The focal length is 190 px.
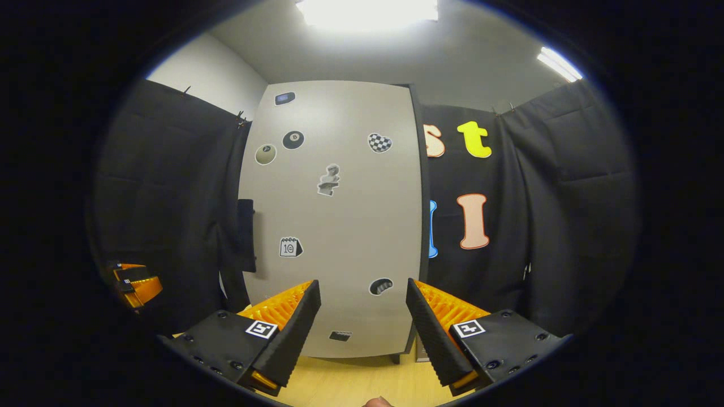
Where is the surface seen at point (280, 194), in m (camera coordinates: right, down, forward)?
(-0.153, -0.028, 0.310)

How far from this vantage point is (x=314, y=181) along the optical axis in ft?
1.06

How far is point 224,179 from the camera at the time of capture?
2.674ft

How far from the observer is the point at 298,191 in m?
0.32

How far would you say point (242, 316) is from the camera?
6.1 centimetres

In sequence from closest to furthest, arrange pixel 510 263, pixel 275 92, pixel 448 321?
pixel 448 321 < pixel 275 92 < pixel 510 263

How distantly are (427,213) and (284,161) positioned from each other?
1.037 ft

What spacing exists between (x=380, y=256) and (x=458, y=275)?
670 millimetres

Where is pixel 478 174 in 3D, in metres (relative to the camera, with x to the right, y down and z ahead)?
(0.612, -0.202, 0.803)

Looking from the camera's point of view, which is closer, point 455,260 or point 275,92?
point 275,92

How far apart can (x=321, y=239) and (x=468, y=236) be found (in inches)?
29.78

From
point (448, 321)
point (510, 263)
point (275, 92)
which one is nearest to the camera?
point (448, 321)

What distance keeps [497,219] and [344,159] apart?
874 millimetres

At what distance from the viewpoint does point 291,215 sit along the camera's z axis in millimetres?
315

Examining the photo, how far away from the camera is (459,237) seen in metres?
0.79

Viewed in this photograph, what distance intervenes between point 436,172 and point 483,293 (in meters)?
0.80

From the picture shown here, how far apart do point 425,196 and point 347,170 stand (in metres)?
0.18

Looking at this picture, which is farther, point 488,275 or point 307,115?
point 488,275

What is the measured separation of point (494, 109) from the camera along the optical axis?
2.688 feet

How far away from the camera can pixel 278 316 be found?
0.249 ft

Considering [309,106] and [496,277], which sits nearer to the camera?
[309,106]

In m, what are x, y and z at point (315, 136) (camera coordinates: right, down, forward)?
(-0.094, -0.160, 0.322)

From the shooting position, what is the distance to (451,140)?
84.6cm
